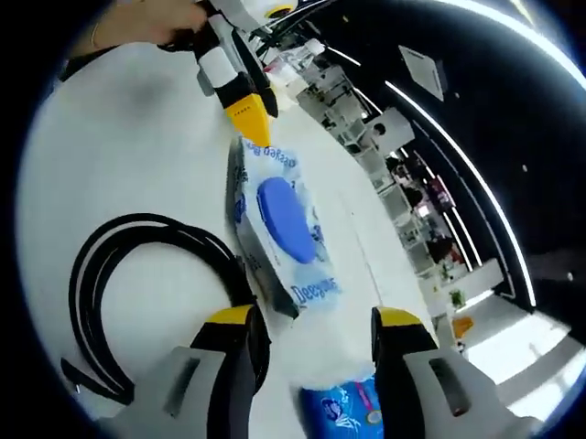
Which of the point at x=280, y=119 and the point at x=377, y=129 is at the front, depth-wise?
The point at x=280, y=119.
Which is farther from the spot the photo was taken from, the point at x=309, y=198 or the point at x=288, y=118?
The point at x=288, y=118.
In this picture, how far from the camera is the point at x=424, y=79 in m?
2.517 meters.
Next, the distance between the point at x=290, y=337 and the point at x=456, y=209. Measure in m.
5.715 meters.
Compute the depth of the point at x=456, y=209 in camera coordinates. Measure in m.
4.229 meters.
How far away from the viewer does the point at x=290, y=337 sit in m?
0.153 meters.
